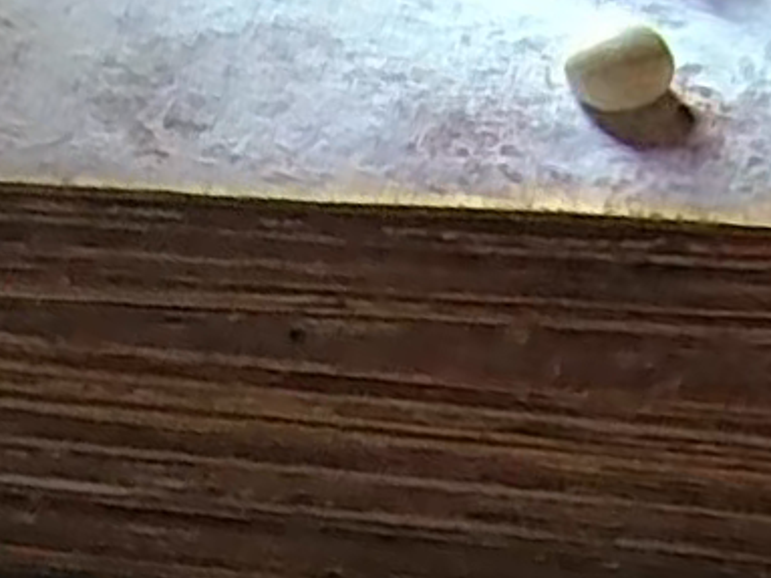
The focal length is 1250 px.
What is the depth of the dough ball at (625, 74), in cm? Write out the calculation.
Endpoints: (562, 68), (674, 68)
Real size ≈ 3.7 cm
Size in pixels = 674 - 562 = 112 px
Distance = focal length * real size / size in pixels = 1250 * 3.7 / 112 = 41.3 cm
